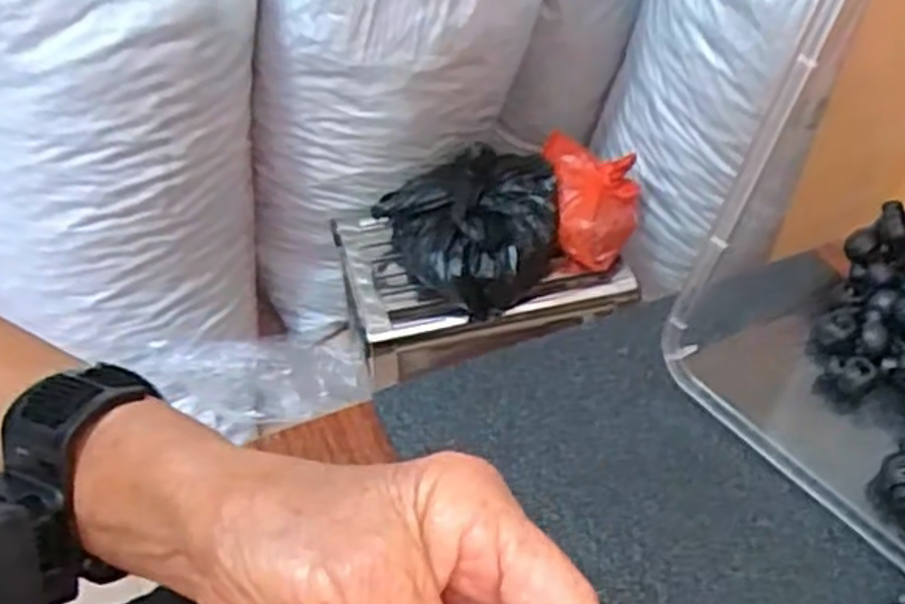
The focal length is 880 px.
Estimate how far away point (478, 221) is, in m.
0.864
